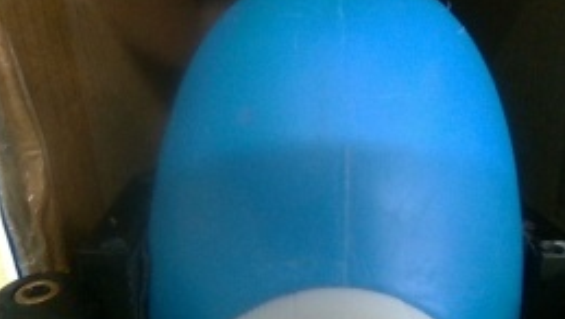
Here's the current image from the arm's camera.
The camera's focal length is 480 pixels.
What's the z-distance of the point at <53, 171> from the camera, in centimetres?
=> 7.6 centimetres
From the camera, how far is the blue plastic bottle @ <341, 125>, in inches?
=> 2.7 inches
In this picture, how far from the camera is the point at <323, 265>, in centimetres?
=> 6.5 centimetres
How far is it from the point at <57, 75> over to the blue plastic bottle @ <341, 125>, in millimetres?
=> 49 millimetres
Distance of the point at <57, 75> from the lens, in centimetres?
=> 7.9 centimetres
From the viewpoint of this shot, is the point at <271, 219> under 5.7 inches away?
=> yep
